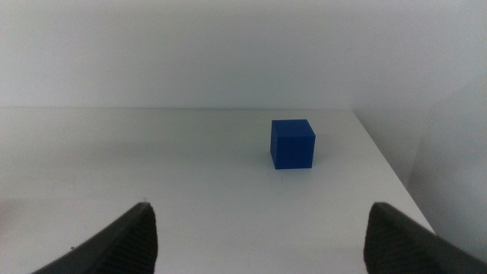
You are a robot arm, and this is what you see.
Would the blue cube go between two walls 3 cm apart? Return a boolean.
False

